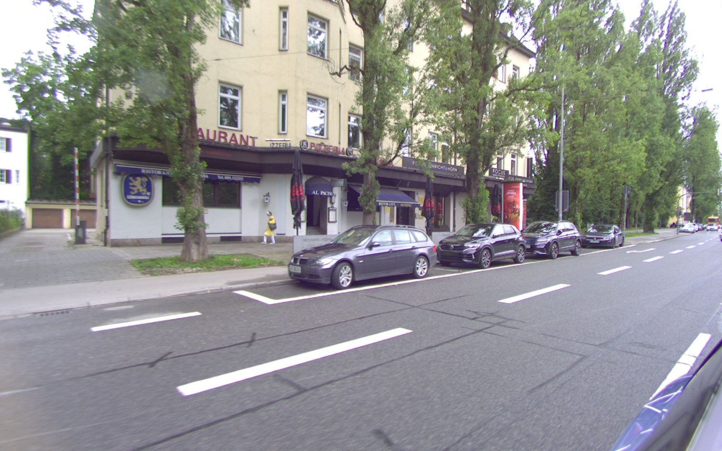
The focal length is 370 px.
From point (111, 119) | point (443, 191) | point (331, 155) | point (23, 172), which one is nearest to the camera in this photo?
point (111, 119)

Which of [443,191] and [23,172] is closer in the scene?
[443,191]

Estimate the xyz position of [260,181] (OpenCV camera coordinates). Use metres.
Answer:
(-5.37, -2.26, 19.91)

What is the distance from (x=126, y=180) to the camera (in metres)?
15.9

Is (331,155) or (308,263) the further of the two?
(331,155)

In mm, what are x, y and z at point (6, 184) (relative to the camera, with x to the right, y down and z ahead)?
(-37104, -4163, 38603)

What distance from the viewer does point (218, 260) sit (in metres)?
11.6

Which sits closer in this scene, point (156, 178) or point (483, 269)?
point (483, 269)

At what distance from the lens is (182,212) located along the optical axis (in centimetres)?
1105

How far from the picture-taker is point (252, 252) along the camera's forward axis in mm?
14608

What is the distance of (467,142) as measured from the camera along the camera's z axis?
64.3 feet

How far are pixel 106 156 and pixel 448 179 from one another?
21.4 meters

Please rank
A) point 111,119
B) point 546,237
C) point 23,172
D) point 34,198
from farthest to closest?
point 34,198
point 23,172
point 546,237
point 111,119

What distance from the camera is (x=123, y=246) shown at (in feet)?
52.5

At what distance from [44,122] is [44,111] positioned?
0.29 metres

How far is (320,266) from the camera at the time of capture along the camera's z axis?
328 inches

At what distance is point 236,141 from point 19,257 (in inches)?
390

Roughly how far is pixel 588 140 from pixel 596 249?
46.5 feet

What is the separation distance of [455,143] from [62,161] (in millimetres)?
44239

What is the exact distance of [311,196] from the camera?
2328 cm

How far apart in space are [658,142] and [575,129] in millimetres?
12015

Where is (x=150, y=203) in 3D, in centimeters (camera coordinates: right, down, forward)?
(-946, -95, 1669)

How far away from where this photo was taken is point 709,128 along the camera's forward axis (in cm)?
4458
